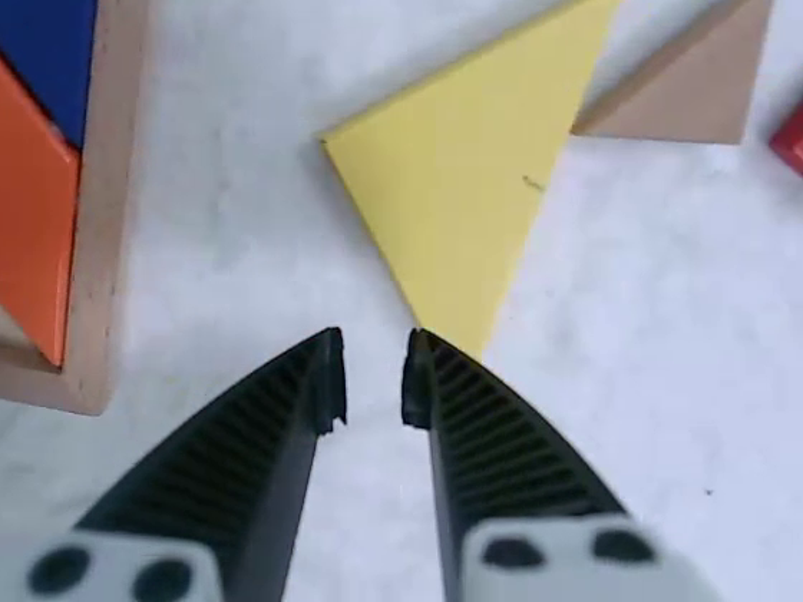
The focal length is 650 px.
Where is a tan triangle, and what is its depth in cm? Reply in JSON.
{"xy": [699, 78], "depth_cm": 12.6}
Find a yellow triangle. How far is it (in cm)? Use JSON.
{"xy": [483, 185], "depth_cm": 13.5}
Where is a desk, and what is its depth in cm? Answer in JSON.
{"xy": [268, 2], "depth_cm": 13.1}
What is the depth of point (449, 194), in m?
0.14
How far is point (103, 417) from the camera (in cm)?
16.0
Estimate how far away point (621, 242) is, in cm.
14.3
